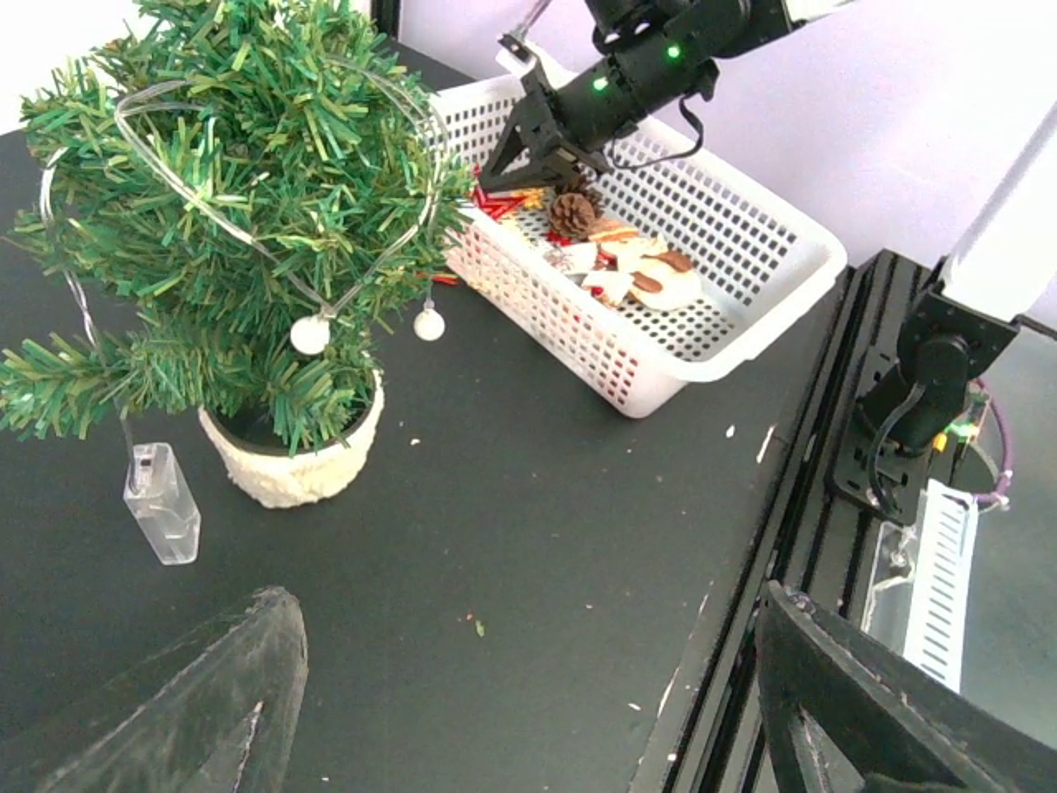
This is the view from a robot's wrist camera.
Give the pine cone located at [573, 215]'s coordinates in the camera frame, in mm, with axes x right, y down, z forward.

43, -176, 613

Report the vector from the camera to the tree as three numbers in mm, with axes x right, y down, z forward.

-86, -93, 234

